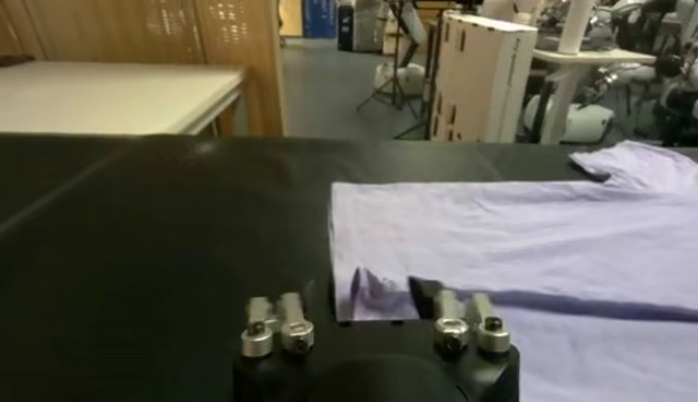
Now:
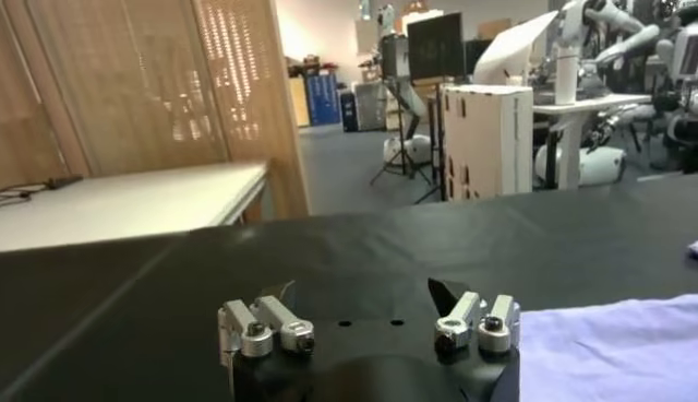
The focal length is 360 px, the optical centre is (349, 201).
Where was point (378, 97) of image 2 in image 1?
[379, 16]
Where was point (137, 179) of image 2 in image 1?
[97, 70]
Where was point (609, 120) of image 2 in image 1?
[607, 77]
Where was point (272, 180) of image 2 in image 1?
[248, 92]
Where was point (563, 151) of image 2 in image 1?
[554, 103]
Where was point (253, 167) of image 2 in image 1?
[228, 74]
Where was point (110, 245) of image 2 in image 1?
[53, 140]
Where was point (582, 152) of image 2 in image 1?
[573, 107]
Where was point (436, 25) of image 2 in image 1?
out of view
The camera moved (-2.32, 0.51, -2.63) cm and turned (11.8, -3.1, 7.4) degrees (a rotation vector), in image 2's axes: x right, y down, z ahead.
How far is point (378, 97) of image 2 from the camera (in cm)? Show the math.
Same point in image 1: (379, 16)
Lens distortion: small
With the camera's turn undone = (379, 16) rotated by (-11.8, 3.1, -7.4) degrees = (378, 98)
Parallax in y = 98 - 97 = 1 px, too small to triangulate
Depth by eye ≈ 599.7 cm
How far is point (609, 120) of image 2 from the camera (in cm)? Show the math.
Same point in image 1: (607, 77)
Lens distortion: small
With the camera's turn undone = (607, 77) rotated by (-11.8, 3.1, -7.4) degrees = (608, 120)
Parallax in x = 608 - 609 = -1 px, too small to triangulate
Depth by eye ≈ 190.2 cm
